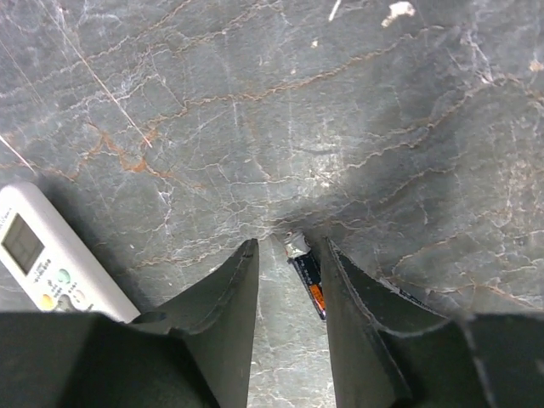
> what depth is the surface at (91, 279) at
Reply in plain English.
Maybe 191 millimetres.
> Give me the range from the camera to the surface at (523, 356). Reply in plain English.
The depth is 30 millimetres.
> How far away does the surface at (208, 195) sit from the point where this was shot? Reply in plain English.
Estimated at 171 millimetres.
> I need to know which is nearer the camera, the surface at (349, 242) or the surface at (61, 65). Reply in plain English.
The surface at (349, 242) is closer.
